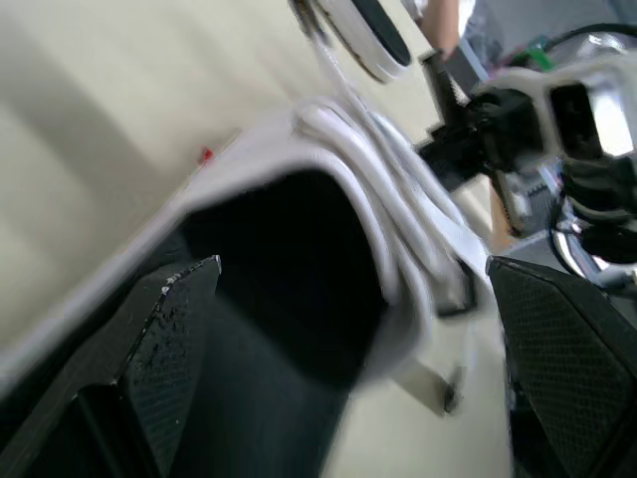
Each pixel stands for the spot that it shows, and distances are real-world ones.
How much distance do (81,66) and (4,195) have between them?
2.51 inches

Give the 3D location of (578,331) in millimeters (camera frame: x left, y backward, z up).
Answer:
(-45, -66, -16)

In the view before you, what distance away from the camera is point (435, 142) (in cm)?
22.3

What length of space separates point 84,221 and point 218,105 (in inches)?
3.78

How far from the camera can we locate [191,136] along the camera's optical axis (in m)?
0.17

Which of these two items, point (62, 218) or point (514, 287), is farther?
point (62, 218)

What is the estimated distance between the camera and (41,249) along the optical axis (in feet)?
0.37

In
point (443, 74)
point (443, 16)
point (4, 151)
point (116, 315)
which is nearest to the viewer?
point (116, 315)

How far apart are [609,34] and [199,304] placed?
0.975ft

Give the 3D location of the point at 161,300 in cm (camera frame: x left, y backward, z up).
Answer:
(2.8, -6.9, -1.1)

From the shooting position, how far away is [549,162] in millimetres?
218

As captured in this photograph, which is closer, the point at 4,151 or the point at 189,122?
the point at 4,151

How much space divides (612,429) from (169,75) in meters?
0.20

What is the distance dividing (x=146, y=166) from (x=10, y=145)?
0.04 meters

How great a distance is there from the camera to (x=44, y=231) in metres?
0.12

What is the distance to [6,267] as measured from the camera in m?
0.10

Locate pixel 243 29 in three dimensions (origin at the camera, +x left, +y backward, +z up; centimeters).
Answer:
(4.7, -23.9, 13.0)

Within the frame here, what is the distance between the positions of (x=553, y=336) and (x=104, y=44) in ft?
0.61

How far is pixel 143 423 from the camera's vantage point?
6.2 cm

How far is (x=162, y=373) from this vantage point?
0.224 feet

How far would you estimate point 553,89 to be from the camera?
18.8cm

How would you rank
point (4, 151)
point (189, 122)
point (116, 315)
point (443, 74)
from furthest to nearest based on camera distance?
point (443, 74), point (189, 122), point (4, 151), point (116, 315)

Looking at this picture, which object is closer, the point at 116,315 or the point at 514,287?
the point at 116,315
